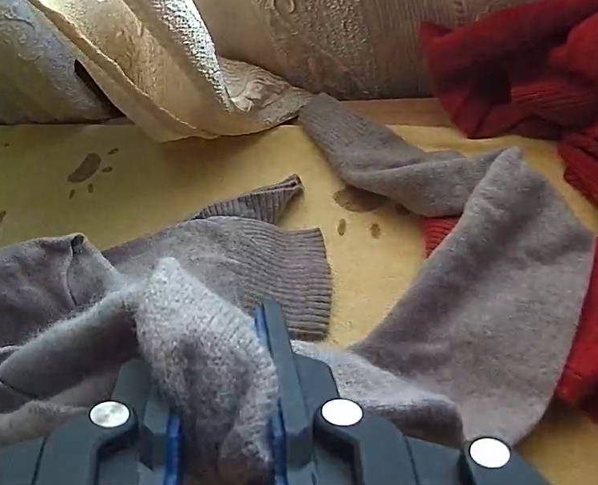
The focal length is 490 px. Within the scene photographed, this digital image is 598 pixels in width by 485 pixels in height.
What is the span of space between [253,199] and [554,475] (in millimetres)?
274

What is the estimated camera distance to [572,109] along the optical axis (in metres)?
0.28

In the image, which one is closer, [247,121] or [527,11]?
[527,11]

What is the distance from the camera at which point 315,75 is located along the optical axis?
426 millimetres

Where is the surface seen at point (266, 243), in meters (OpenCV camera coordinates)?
(-0.021, 0.001, 0.309)

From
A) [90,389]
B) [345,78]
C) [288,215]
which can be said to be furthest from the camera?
[345,78]

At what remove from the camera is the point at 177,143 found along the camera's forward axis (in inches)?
17.84

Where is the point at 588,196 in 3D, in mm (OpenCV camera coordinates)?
(196, -25, 288)

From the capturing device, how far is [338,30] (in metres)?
0.38

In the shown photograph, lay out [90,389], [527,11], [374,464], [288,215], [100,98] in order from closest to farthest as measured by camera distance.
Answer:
[374,464] < [90,389] < [527,11] < [288,215] < [100,98]

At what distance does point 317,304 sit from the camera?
11.64 inches

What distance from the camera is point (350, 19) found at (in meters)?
0.36

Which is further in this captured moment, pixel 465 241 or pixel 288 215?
pixel 288 215

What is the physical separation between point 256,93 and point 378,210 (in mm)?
141

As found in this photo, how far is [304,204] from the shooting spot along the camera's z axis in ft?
1.19

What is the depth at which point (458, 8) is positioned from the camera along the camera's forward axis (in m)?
0.32

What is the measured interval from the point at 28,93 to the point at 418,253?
1.506 ft

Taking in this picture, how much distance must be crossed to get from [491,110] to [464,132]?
0.088 feet

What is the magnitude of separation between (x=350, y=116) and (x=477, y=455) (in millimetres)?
337

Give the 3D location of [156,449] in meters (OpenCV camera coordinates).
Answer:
(-0.022, 0.035, 0.074)

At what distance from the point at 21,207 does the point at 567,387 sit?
525 mm

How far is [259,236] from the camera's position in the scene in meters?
0.31

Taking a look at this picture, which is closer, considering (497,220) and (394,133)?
(497,220)
